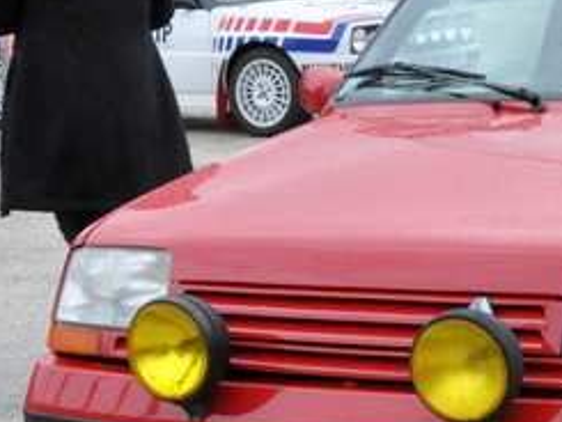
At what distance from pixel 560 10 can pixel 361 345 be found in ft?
5.04

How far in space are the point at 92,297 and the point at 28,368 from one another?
3004 millimetres

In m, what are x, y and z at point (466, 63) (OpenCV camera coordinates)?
(0.48, -0.38, 4.68)

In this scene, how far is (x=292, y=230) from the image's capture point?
12.0 ft

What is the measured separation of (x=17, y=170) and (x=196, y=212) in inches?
81.4

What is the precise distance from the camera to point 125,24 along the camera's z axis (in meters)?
5.84

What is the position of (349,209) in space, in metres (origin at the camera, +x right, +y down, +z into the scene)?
(0.14, 0.00, 3.70)

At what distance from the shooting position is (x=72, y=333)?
12.8 feet

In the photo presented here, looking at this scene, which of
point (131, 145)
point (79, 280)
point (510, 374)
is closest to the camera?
point (510, 374)

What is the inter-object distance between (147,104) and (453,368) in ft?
9.09

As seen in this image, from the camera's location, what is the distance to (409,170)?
154 inches

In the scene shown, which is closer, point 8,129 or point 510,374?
point 510,374

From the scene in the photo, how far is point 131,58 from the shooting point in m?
5.85

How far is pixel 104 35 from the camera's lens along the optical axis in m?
5.80

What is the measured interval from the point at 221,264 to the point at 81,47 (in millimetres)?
2255

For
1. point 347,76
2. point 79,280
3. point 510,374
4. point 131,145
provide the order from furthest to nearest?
point 131,145
point 347,76
point 79,280
point 510,374

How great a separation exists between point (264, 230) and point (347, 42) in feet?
34.5

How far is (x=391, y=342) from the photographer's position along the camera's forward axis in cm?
344

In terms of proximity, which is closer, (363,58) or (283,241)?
(283,241)

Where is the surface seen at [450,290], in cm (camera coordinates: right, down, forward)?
(32, 15, 340)

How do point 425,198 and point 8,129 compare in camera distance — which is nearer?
point 425,198

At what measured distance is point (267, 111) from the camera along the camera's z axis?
1476cm

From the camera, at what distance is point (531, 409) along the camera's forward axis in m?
3.30
